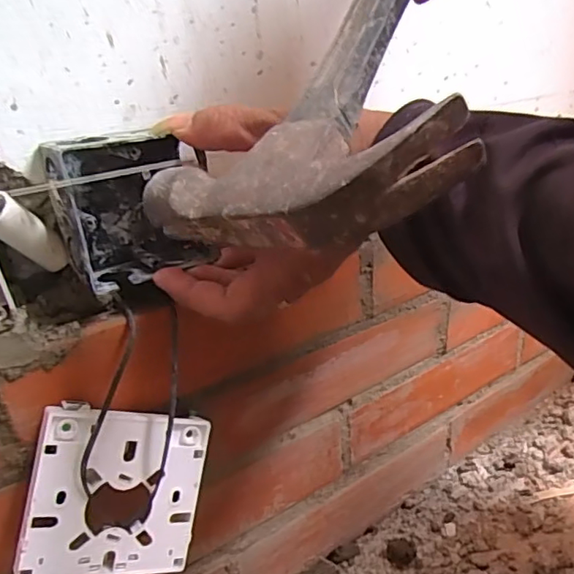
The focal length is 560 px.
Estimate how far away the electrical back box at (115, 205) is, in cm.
30.1
